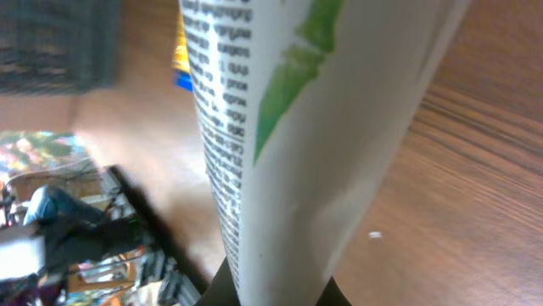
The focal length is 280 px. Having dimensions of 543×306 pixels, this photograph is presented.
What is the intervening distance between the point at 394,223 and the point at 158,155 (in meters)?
0.40

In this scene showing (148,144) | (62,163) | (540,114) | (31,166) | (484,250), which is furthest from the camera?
(62,163)

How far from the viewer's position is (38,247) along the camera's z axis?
1.249 ft

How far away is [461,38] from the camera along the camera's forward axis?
7.46 inches

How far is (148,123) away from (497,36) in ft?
1.61

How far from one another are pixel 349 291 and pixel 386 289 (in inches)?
7.81

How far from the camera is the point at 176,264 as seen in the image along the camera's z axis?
46.7 cm

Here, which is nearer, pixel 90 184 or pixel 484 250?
pixel 484 250

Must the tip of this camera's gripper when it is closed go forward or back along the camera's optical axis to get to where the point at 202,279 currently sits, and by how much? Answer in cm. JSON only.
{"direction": "back", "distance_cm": 1.8}

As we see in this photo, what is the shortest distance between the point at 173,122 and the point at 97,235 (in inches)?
8.39

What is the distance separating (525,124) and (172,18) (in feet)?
1.47

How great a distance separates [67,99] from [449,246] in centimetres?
97.3

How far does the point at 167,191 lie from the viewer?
1.553 feet

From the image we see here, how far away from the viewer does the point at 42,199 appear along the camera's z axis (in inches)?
62.04

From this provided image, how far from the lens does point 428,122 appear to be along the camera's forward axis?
0.20 m

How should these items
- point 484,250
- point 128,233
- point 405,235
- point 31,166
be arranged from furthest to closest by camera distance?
1. point 31,166
2. point 128,233
3. point 405,235
4. point 484,250

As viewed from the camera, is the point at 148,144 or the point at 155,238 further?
the point at 148,144

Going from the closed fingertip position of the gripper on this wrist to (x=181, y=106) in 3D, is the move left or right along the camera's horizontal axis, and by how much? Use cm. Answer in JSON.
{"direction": "left", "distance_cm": 13.5}

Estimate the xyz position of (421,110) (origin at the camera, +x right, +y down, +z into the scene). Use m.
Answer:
(0.116, -0.032, 0.209)

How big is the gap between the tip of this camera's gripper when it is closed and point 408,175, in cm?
16.5

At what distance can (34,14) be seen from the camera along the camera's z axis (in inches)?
18.12

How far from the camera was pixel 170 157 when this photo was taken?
0.46m

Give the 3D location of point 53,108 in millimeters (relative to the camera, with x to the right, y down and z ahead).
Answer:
(-628, -126, 792)

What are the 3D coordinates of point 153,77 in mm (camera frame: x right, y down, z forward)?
(-204, -130, 482)

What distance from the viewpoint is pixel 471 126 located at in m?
0.19

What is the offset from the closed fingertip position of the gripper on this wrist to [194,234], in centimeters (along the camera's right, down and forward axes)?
(-11.5, 9.2, 33.0)
